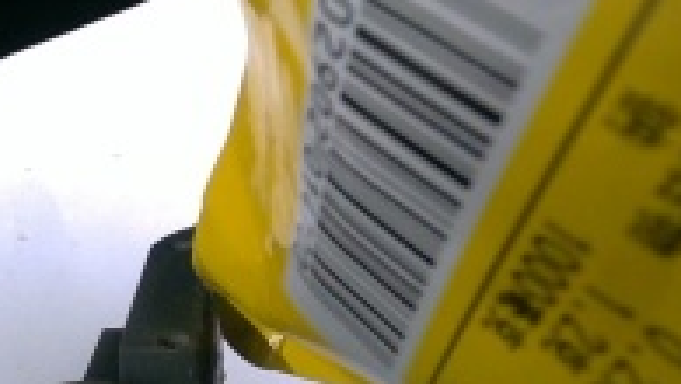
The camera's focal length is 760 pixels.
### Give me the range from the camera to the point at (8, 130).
~32.8 centimeters.

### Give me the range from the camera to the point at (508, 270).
~5.7 centimeters.

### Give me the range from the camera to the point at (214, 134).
~30.8 centimeters.

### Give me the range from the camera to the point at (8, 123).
~33.1 centimeters.

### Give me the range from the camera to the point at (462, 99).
~5.2 centimeters.

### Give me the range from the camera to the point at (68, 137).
~31.9 centimeters.

